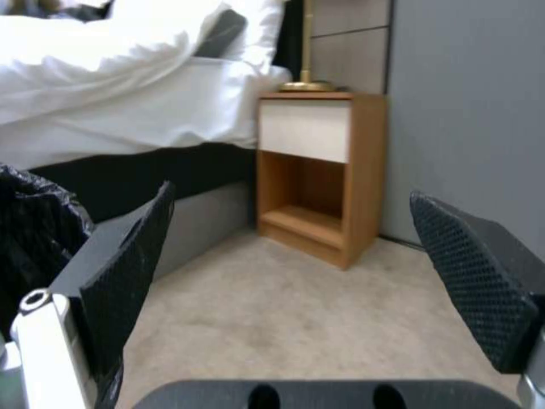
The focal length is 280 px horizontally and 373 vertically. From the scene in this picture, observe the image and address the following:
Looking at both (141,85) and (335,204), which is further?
(335,204)

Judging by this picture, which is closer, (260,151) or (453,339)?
(453,339)

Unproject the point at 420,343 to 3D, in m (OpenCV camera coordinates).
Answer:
(0.331, 0.243, 0.622)

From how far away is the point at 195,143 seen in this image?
86.1cm

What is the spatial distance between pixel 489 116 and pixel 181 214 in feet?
3.32

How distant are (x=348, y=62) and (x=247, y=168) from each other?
0.51m

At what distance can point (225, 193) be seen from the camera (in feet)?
3.48

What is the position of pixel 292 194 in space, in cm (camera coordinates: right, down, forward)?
(8.5, -2.0, 126.4)

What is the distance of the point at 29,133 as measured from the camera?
1.884 feet

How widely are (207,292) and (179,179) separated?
29.1 cm

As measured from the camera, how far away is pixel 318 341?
24.42 inches

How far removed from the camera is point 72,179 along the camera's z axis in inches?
25.96

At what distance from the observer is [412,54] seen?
100.4 cm

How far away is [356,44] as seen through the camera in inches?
42.00

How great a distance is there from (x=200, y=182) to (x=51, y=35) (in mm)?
473

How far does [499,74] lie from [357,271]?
2.062 ft

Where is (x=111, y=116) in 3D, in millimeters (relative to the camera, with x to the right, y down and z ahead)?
(-399, -155, 688)

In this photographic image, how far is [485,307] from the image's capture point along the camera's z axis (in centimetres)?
8.3

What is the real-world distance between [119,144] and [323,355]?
621mm

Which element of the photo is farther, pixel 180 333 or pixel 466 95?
pixel 466 95

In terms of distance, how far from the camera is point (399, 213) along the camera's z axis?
110.1 cm
